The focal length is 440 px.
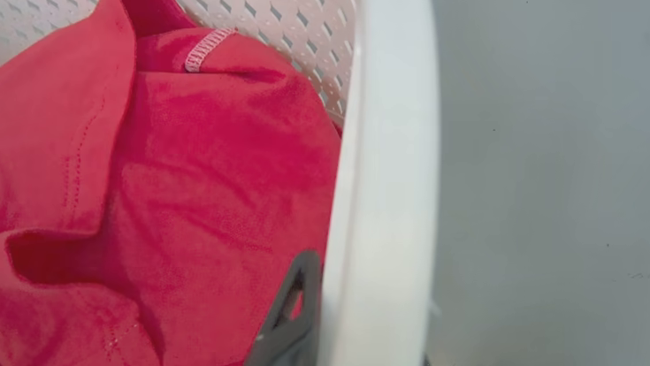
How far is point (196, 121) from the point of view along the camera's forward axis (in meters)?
0.180

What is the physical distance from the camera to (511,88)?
0.336 meters

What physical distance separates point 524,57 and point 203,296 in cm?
29.6

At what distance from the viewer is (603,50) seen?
1.072ft

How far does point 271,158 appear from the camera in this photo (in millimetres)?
179

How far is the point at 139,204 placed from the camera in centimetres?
17.9

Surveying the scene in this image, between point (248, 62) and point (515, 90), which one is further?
point (515, 90)

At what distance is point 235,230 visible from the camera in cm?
17.4

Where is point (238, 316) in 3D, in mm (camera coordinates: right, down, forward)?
(-35, 53, 170)

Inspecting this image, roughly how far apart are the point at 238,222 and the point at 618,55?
1.028ft

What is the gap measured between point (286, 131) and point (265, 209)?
33mm

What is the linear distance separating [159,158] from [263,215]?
0.049m

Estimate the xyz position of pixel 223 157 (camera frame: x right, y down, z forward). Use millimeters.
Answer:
(-41, -10, 179)

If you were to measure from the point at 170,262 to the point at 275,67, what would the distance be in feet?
0.295

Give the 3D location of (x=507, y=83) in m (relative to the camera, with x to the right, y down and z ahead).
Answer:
(0.139, -0.076, 0.337)

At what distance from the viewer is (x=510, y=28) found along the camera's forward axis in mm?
345

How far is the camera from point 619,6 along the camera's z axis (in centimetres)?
33.4

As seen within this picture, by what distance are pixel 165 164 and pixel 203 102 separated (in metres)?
0.030

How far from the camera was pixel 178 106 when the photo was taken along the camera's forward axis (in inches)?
7.11
